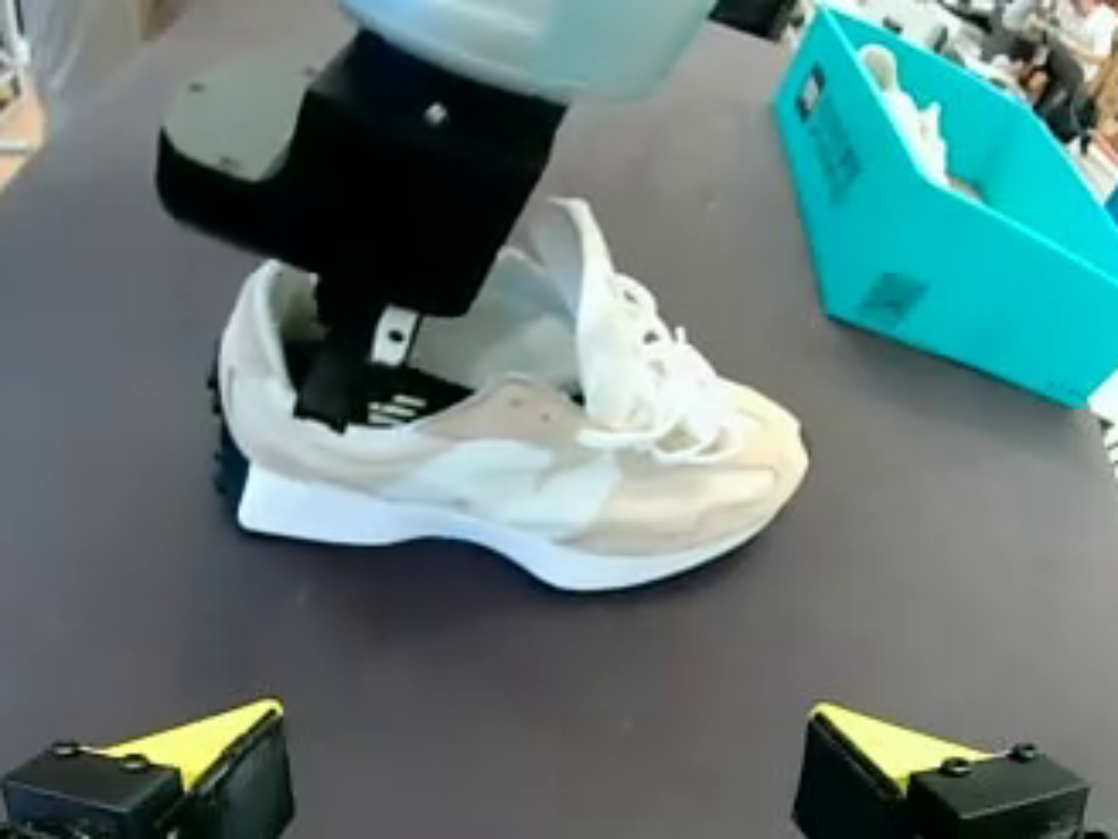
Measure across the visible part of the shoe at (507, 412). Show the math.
True size ≈ 21.0 cm
Endpoints: (250, 469), (709, 368)
Size in pixels = √((709 - 250)² + (469 - 368)²) = 470 px
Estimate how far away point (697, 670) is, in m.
0.34
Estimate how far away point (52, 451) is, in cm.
31.4
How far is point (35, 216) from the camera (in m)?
0.40
